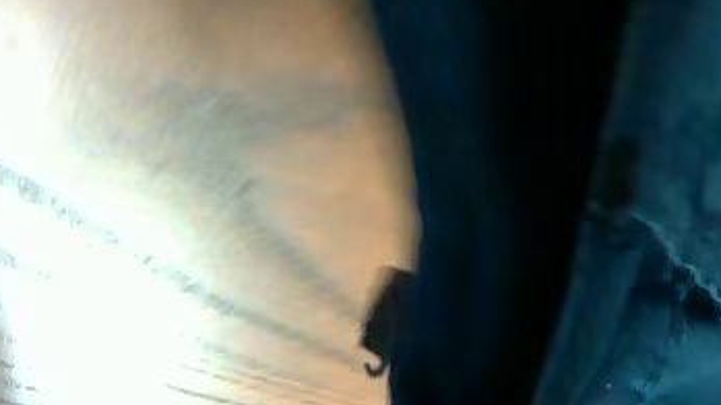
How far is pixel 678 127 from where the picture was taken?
0.688 feet

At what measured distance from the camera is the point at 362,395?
0.695 feet

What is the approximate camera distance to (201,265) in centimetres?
18.0

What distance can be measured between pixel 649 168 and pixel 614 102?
0.028 metres

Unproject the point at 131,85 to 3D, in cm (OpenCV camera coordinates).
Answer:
(-4.9, -2.5, 15.9)

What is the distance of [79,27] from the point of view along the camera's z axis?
0.501 ft

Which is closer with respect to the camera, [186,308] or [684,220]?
[186,308]

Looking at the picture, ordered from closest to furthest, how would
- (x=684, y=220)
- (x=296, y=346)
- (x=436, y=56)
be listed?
(x=436, y=56) < (x=296, y=346) < (x=684, y=220)

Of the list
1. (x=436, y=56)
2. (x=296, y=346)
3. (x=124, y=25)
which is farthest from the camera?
(x=296, y=346)

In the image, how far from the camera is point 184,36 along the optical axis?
15.8cm

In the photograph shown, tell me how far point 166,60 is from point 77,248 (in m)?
0.050

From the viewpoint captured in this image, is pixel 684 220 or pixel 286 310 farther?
pixel 684 220

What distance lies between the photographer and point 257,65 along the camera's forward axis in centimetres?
16.4

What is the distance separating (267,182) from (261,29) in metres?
0.037

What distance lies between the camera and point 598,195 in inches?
8.22

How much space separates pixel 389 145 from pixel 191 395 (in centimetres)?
9.0

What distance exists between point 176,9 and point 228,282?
0.069 meters

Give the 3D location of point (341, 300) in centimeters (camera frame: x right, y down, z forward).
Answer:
(-0.5, 2.9, 19.6)

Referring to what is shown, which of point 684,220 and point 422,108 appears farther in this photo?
point 684,220

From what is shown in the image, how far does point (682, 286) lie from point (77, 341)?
0.638ft

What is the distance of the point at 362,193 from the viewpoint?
184 millimetres

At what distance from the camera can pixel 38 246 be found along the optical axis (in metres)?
0.168

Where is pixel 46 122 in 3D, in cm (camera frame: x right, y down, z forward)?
(-6.6, -1.6, 15.8)
